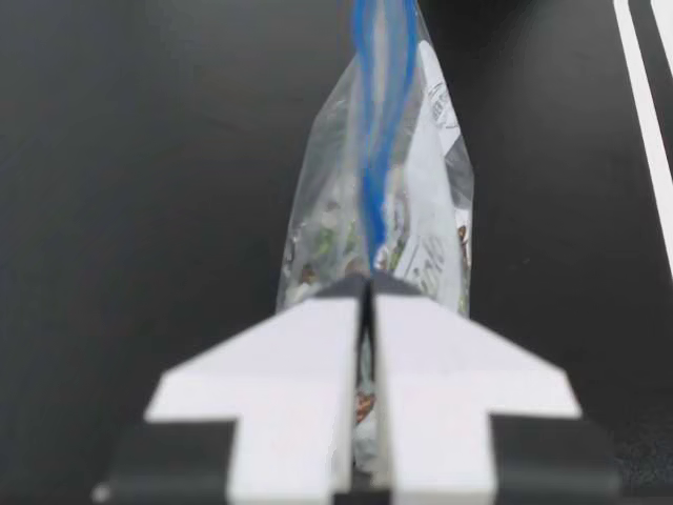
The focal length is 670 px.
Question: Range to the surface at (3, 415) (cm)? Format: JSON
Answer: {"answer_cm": 26.2}

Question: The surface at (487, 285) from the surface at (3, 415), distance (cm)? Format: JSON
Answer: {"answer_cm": 21.0}

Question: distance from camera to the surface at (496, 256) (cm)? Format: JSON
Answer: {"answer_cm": 32.1}

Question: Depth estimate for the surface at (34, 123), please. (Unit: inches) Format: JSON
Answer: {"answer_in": 14.4}

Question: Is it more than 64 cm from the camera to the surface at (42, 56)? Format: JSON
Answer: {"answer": false}

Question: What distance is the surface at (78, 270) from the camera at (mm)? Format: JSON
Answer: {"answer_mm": 306}

